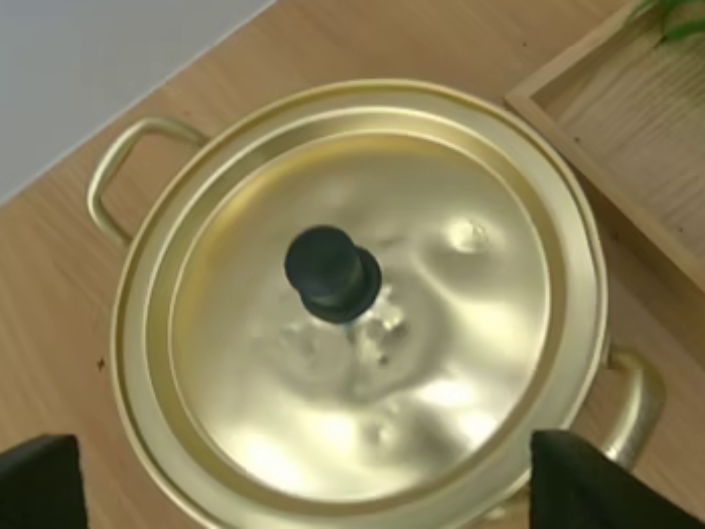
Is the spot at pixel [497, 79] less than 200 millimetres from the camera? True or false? False.
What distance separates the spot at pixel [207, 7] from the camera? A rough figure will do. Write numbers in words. Four hundred six millimetres.
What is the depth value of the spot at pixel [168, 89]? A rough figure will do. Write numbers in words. Four hundred twenty-four millimetres.
